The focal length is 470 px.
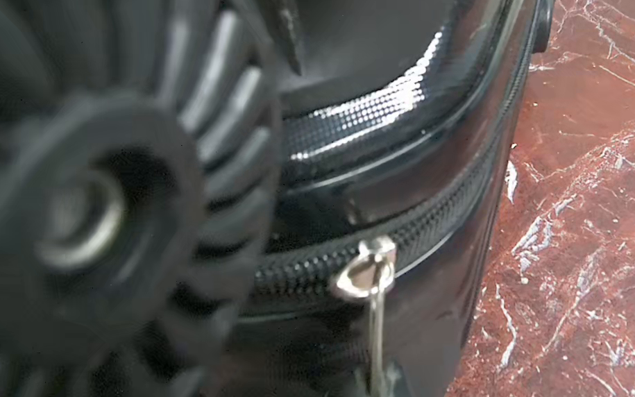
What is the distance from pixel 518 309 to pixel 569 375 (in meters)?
0.032

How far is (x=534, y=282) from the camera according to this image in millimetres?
222

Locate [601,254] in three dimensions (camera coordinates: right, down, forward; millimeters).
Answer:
(141, 26, 223)

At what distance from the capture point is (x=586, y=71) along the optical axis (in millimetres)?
329

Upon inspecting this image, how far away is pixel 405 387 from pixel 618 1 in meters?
0.461

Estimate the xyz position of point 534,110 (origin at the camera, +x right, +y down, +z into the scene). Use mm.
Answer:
(153, -58, 309)

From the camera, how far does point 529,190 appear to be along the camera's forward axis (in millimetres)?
261

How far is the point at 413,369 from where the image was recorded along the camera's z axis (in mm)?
143

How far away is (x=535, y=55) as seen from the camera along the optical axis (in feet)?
1.170

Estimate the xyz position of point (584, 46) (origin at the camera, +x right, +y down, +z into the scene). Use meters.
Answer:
(0.225, -0.119, 0.354)

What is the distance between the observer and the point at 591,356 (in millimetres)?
194

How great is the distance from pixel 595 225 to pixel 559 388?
88 mm

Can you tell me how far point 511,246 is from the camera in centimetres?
23.9

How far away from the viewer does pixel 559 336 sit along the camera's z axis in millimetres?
203

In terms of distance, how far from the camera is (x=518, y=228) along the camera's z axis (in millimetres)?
245
